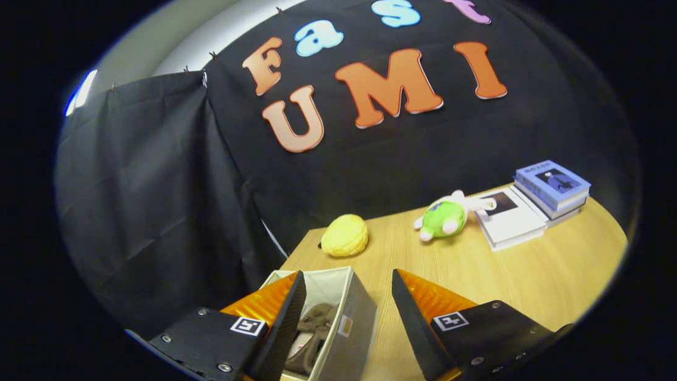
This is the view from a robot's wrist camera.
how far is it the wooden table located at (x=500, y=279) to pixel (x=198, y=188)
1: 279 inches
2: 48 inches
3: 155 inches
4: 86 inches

2

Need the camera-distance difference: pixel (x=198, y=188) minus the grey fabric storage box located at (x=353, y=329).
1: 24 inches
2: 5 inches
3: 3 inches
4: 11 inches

1

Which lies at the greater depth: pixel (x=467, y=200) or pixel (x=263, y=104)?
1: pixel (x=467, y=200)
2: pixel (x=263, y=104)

2

